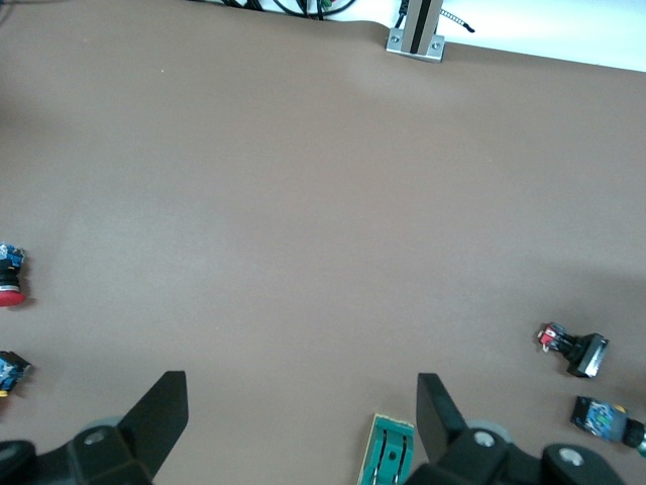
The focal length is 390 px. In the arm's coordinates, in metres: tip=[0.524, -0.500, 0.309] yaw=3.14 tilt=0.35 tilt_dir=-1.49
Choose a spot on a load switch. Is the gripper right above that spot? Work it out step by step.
Load switch: pixel (391, 456)
Spot straight below the gripper: (328, 366)
Error right in the image ≈ 0.066 m
Error up in the image ≈ -0.090 m
Image right, in the arm's axes = (cos(yaw), sin(yaw)) = (cos(3.14), sin(3.14)) = (-1.000, 0.002)
Image up, in the arm's axes = (-sin(yaw), cos(yaw)) = (-0.002, -1.000)
Move = error right · image right + error up · image up = 0.066 · (-1.000, 0.002) + (-0.090) · (-0.002, -1.000) = (-0.066, 0.090) m
Goal = tip + move = (0.524, -0.500) + (-0.066, 0.090) = (0.458, -0.410) m
Length of the move = √((-0.066)² + 0.090²) = 0.112 m
Lined up (within 0.02 m)? 0.112 ≥ 0.02, so no
